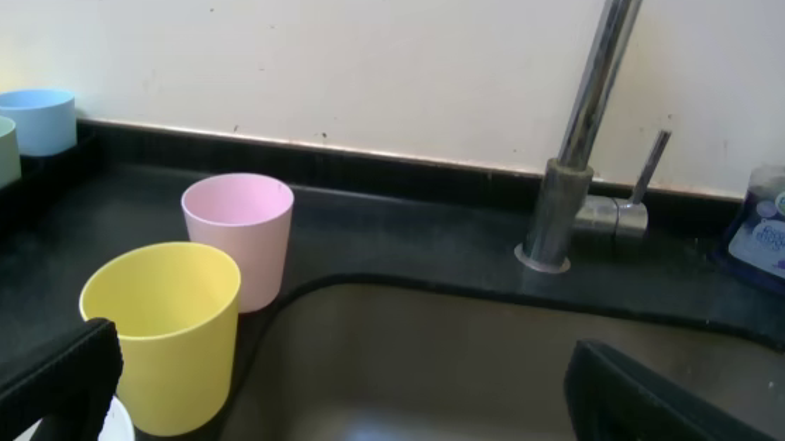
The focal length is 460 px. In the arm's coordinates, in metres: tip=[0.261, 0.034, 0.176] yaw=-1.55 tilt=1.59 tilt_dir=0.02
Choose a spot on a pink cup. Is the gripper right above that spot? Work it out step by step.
Pink cup: pixel (237, 203)
Where the gripper would land: below the picture
Offset right in the picture ≈ -0.081 m
Offset up in the picture ≈ 0.235 m
Picture right, in the arm's axes = (cos(yaw), sin(yaw)) = (cos(-1.55), sin(-1.55)) = (0.021, -1.000)
Picture up, in the arm's axes = (-sin(yaw), cos(yaw)) = (1.000, 0.021)
Move = offset right * picture right + offset up * picture up = -0.081 * (0.021, -1.000) + 0.235 * (1.000, 0.021) = (0.233, 0.086) m
Goal = tip + move = (0.261, 0.034) + (0.233, 0.086) = (0.494, 0.120) m
Distance to move = sqrt(0.233^2 + 0.086^2) = 0.248 m
Lined up (within 0.02 m)? 0.248 >= 0.02, so no
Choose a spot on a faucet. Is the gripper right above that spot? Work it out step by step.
Faucet: pixel (568, 210)
Where the gripper would land: below the picture
Offset right in the picture ≈ 0.188 m
Offset up in the picture ≈ 0.262 m
Picture right, in the arm's axes = (cos(yaw), sin(yaw)) = (cos(-1.55), sin(-1.55)) = (0.021, -1.000)
Picture up, in the arm's axes = (-sin(yaw), cos(yaw)) = (1.000, 0.021)
Move = offset right * picture right + offset up * picture up = 0.188 * (0.021, -1.000) + 0.262 * (1.000, 0.021) = (0.266, -0.182) m
Goal = tip + move = (0.261, 0.034) + (0.266, -0.182) = (0.527, -0.148) m
Distance to move = sqrt(0.266^2 + (-0.182)^2) = 0.322 m
Lined up (within 0.02 m)? 0.322 >= 0.02, so no
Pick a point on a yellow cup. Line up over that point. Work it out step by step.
Yellow cup: pixel (165, 290)
Where the gripper would land: below the picture
Offset right in the picture ≈ -0.103 m
Offset up in the picture ≈ 0.140 m
Picture right, in the arm's axes = (cos(yaw), sin(yaw)) = (cos(-1.55), sin(-1.55)) = (0.021, -1.000)
Picture up, in the arm's axes = (-sin(yaw), cos(yaw)) = (1.000, 0.021)
Move = offset right * picture right + offset up * picture up = -0.103 * (0.021, -1.000) + 0.140 * (1.000, 0.021) = (0.138, 0.106) m
Goal = tip + move = (0.261, 0.034) + (0.138, 0.106) = (0.399, 0.140) m
Distance to move = sqrt(0.138^2 + 0.106^2) = 0.174 m
Lined up to begin with (within 0.02 m)? 0.174 >= 0.02, so no
